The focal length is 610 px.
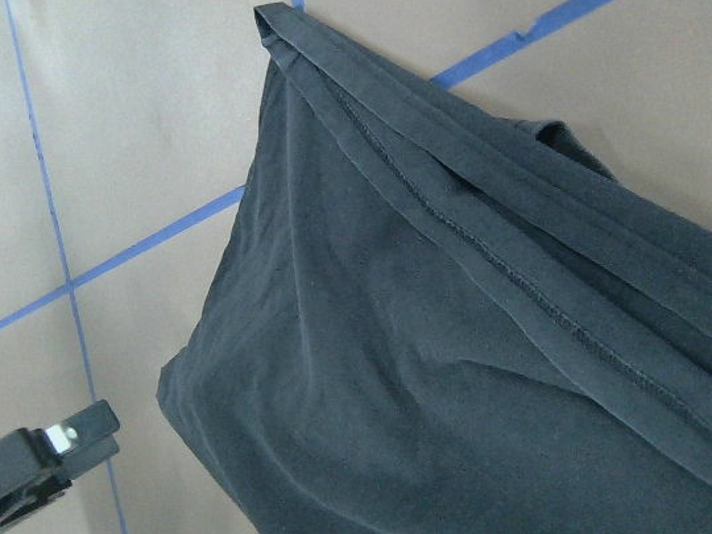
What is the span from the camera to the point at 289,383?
419mm

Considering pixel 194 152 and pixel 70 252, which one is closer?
pixel 194 152

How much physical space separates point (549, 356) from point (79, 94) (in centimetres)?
50.5

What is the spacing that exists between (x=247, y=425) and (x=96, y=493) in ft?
0.95

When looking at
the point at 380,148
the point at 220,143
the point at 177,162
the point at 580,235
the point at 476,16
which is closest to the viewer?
the point at 580,235

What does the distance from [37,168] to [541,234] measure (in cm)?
57.4

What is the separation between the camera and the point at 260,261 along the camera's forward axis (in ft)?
1.42

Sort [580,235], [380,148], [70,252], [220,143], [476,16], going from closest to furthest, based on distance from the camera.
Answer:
[580,235] < [476,16] < [380,148] < [220,143] < [70,252]

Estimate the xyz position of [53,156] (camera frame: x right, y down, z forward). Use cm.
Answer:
(-30.9, -11.3, 63.1)

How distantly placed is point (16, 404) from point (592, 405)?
725mm

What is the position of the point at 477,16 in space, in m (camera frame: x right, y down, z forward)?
(0.062, -0.127, 0.307)

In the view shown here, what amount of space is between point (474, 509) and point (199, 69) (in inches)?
14.07

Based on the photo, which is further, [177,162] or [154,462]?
[154,462]

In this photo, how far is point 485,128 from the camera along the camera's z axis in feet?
0.98

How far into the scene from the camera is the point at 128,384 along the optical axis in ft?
1.89

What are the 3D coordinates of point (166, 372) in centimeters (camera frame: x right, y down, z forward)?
(-16.1, 9.0, 52.4)

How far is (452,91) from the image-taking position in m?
0.32

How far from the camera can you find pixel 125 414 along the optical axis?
0.59m

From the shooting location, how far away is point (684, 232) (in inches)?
9.75

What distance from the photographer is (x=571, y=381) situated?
0.28 metres

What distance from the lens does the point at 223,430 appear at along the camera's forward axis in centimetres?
47.5

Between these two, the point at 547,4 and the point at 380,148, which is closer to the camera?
the point at 547,4

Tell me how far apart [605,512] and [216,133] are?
0.35 metres
